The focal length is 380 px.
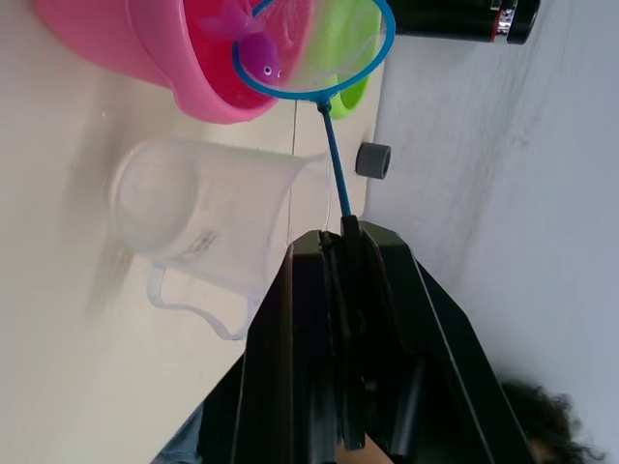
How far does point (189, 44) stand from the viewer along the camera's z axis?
0.128m

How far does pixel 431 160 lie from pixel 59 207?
0.603 metres

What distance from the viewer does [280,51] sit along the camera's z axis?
0.517 feet

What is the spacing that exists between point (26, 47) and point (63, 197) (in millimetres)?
73

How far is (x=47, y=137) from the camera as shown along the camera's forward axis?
0.182 metres

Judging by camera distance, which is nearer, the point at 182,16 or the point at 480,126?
the point at 182,16

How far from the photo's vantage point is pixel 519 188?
0.634 m

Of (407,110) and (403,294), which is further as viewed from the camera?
(407,110)

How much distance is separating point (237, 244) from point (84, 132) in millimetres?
101

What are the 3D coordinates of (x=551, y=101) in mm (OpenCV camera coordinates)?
(368, -192, 566)

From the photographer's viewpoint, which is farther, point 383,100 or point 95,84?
point 383,100

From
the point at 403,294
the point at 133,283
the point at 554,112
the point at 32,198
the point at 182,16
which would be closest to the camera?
the point at 403,294

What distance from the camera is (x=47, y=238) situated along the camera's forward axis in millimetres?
196

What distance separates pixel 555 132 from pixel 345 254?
64.5cm

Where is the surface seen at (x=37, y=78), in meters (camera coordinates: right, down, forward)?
(-0.123, -0.068, 0.169)

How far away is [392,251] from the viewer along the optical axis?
72 millimetres

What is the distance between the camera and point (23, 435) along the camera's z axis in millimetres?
210

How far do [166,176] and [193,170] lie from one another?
0.060 ft

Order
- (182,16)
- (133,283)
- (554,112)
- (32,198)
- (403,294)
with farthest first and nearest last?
(554,112) → (133,283) → (32,198) → (182,16) → (403,294)

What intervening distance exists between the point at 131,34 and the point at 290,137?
269mm

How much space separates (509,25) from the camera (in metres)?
0.423

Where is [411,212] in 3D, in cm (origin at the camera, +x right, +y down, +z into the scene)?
(19.7, -3.2, 72.9)

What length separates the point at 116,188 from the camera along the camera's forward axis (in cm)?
22.1
